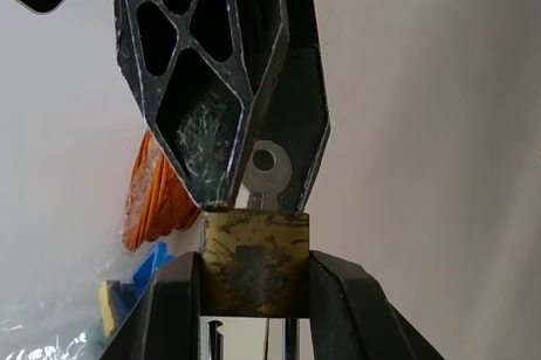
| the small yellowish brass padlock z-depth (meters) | 0.095 |
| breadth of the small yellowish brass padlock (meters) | 0.022 |
